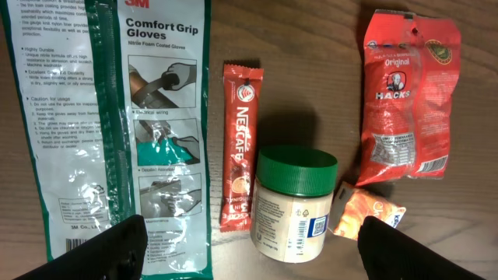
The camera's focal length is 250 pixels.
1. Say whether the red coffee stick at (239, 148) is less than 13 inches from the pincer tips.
yep
